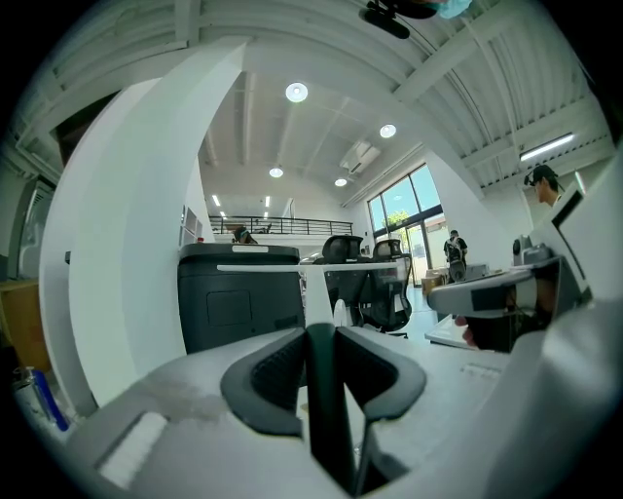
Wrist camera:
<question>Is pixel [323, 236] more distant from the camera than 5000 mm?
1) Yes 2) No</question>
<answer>1)</answer>
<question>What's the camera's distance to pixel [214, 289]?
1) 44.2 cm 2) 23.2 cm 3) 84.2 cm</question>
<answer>1)</answer>
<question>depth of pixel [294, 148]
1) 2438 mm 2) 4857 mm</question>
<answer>2)</answer>
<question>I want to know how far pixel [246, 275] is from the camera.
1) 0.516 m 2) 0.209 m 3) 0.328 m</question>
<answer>1)</answer>
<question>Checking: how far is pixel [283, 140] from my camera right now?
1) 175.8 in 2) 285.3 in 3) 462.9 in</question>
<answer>1)</answer>
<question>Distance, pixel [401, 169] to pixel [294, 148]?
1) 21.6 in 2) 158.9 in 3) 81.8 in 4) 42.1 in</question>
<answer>2)</answer>
